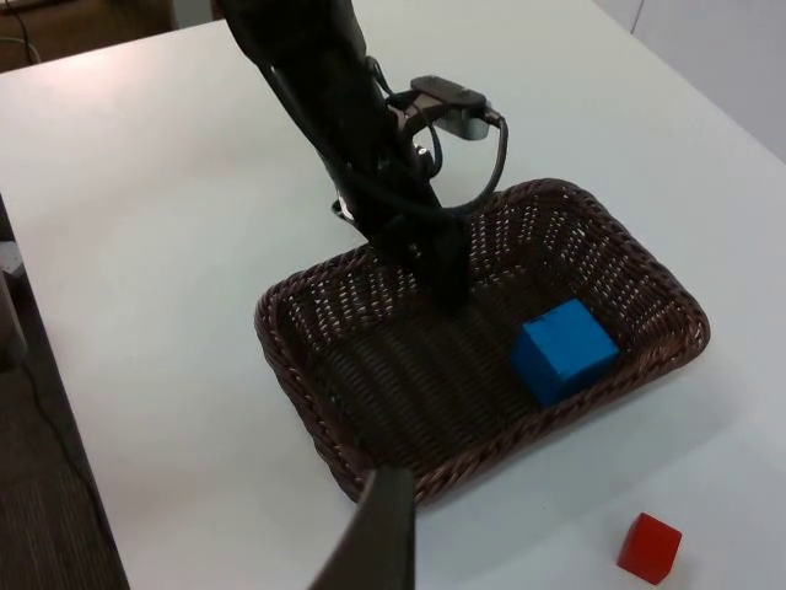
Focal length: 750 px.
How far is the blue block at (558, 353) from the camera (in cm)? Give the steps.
Actual size: about 7.2 cm
Edges: (519, 375), (604, 329)
Apparent size = sqrt((604 - 519)^2 + (375 - 329)^2) = 97 px
Depth = focal length * actual size / apparent size = 750 * 7.2 / 97 = 55.7 cm
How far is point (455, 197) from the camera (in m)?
0.70
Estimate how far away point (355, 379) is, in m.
0.56
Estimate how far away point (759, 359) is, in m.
0.61
